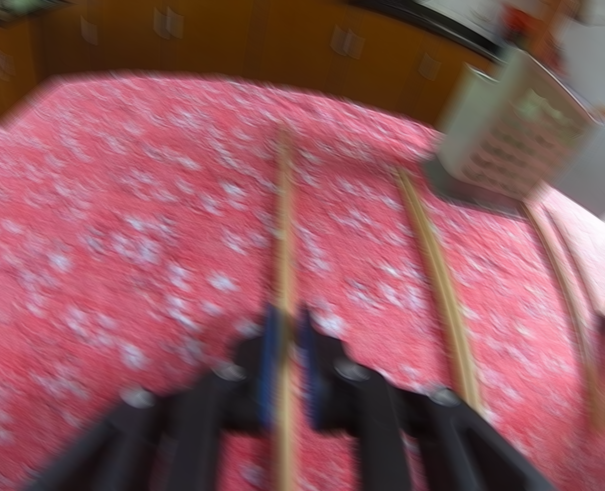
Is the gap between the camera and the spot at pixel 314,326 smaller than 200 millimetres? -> Yes.
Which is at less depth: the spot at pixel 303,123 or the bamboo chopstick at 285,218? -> The bamboo chopstick at 285,218.
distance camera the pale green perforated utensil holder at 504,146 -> 183 millimetres.
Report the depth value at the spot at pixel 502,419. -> 116 millimetres.
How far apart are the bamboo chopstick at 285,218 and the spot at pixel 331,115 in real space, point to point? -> 160 millimetres.
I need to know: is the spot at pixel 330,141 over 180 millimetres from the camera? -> Yes.
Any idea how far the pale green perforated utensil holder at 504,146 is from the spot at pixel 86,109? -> 366 millimetres.
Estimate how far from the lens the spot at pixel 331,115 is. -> 270 millimetres.
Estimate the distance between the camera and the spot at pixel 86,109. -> 200 millimetres.
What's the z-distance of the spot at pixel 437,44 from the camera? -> 1001 millimetres.
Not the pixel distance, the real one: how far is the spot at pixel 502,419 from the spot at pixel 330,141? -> 239 millimetres.
